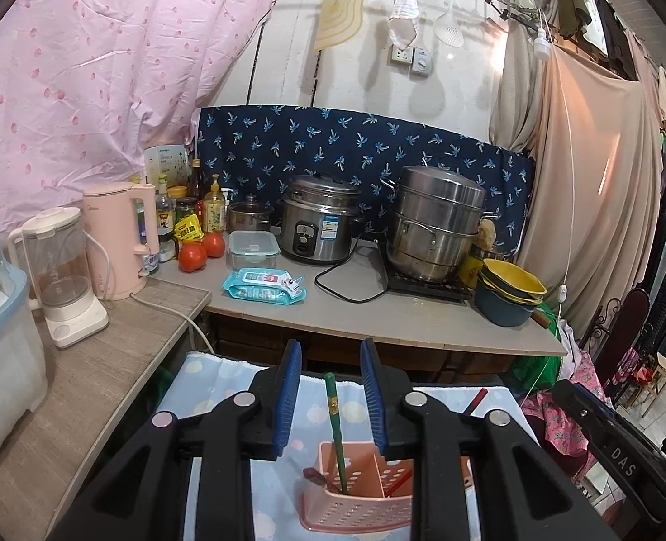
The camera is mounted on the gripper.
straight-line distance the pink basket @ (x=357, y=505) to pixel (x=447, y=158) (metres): 1.108
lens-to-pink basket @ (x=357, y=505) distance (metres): 0.183
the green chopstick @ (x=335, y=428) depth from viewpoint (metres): 0.216
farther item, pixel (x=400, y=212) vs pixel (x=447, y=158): pixel (x=447, y=158)
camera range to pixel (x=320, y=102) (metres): 1.010
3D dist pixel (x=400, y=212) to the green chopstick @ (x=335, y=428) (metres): 0.679
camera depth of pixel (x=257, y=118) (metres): 0.951
